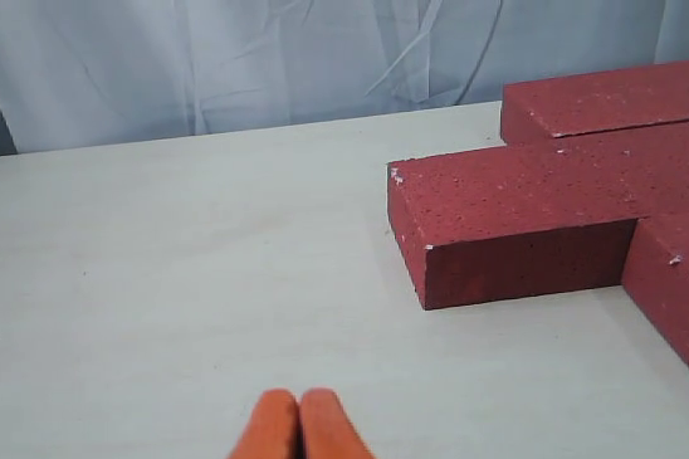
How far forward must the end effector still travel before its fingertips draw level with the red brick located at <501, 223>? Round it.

Around 27 centimeters forward.

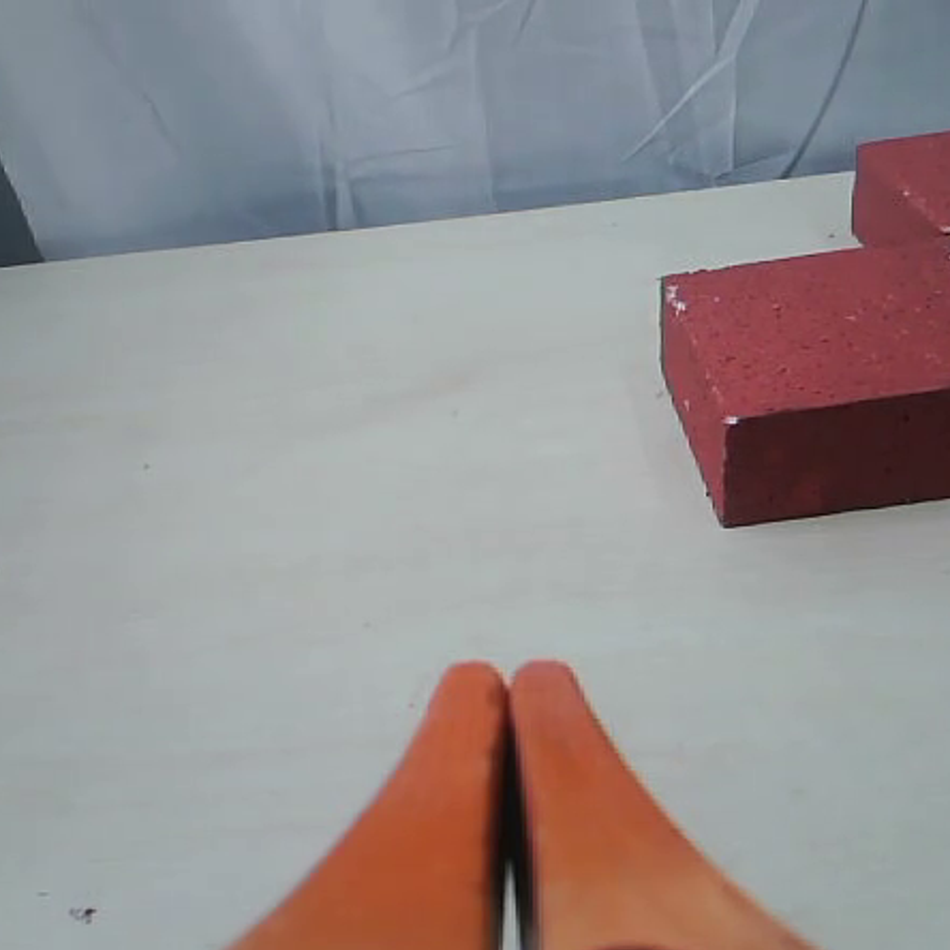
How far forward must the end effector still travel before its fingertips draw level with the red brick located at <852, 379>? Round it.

Around 27 centimeters forward.

